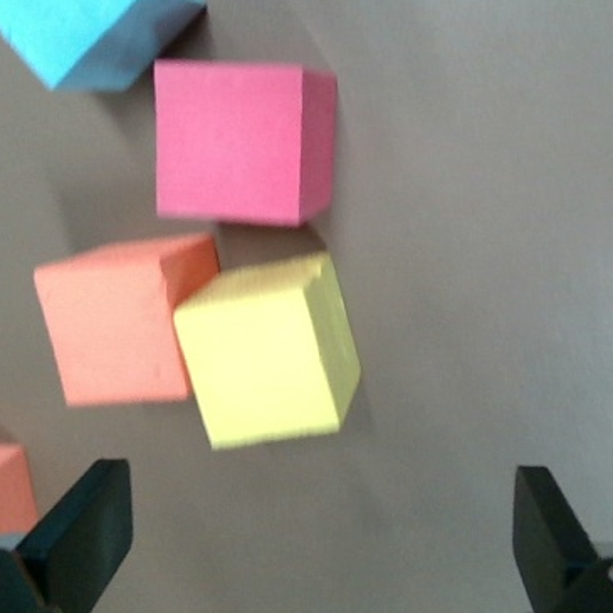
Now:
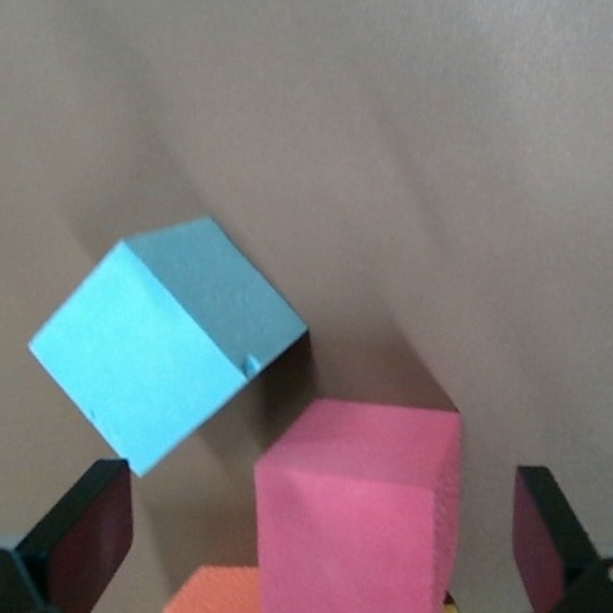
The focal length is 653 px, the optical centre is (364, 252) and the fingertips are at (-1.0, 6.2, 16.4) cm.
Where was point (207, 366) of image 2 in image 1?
out of view
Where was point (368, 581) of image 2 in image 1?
[248, 154]
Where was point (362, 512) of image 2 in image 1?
[244, 93]
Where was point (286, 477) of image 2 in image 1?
[181, 71]
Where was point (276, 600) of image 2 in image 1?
[169, 184]
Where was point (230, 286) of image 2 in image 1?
out of view
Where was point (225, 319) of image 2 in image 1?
out of view
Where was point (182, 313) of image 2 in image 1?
out of view
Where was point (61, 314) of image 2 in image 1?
out of view
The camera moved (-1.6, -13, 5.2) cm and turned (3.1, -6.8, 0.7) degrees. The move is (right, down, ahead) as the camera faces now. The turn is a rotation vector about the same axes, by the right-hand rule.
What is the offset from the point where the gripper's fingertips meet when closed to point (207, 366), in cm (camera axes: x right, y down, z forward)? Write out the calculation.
Match in image 1: out of view, so can't triangulate
Estimated depth ≈ 21.2 cm
Right of the camera = (x - centre x) * depth / focal length = (207 - 364) * 21.2 / 653 = -5.1 cm
Down from the camera = (y - centre y) * depth / focal length = (366 - 252) * 21.2 / 653 = 3.7 cm
Offset = (right, down, depth) - fingertips = (-5.1, 3.7, 21.2) - (-1.0, 6.2, 16.4) = (-4.1, -2.5, 4.8) cm
Would closing now pinch that exact spot? no
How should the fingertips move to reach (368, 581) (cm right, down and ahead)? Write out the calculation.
Match in image 1: (248, 154)
Lens distortion: small
Corrected for the turn = (248, 154) rotated by (-3.1, 6.8, -0.7) degrees = (326, 192)
Parallax in y = 192 - 581 = -389 px
Pixels from centre = 192 - 252 = -60 px
Depth = (focal length * move down - pixels from centre * move ahead) / parallax = (653 * (-13) - (-60) * 5.2) / (-389) = (-8489 - (-312)) / (-389) = -8177 / (-389) = 21.0 cm
Right of the camera = (x - centre x) * depth / focal length = (368 - 364) * 21.0 / 653 = 0.1 cm
Down from the camera = (y - centre y) * depth / focal length = (581 - 252) * 21.0 / 653 = 10.6 cm
Offset = (right, down, depth) - fingertips = (0.1, 10.6, 21.0) - (-1.0, 6.2, 16.4) = (1.1, 4.4, 4.6) cm
Would closing now pinch that exact spot? no
